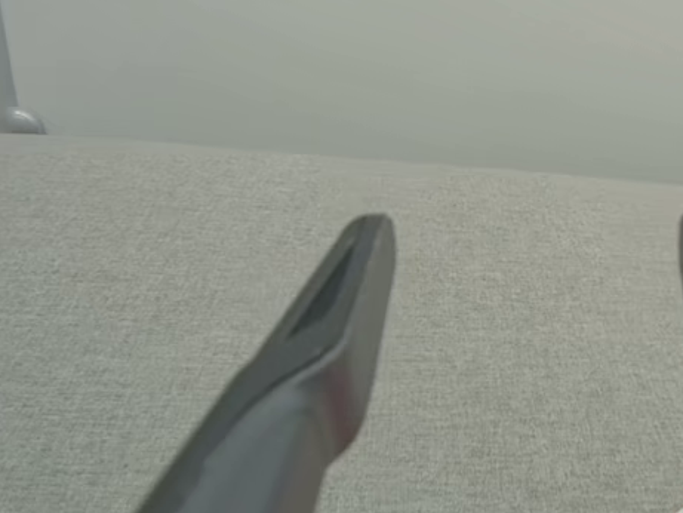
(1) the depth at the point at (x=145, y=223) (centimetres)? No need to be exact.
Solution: It's 39 cm away.
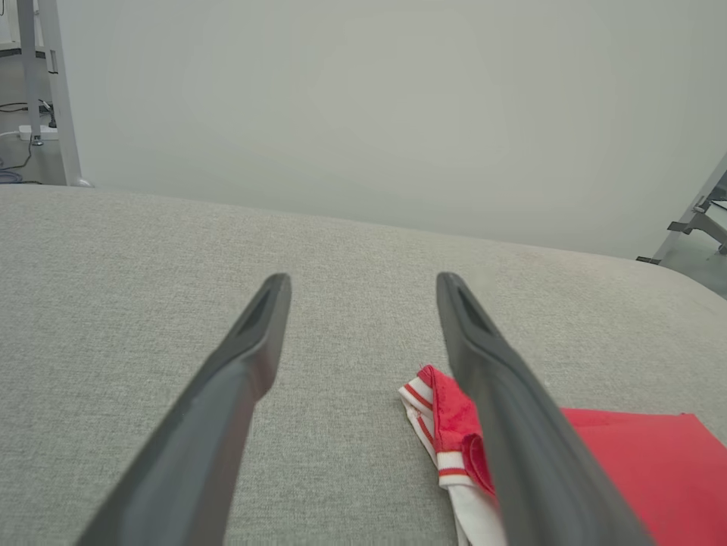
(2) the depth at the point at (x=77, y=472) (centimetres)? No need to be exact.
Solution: It's 17 cm away.
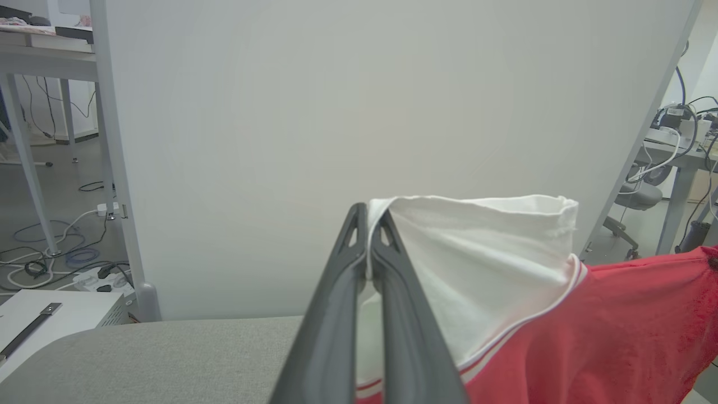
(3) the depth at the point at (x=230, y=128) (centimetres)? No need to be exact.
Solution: It's 54 cm away.
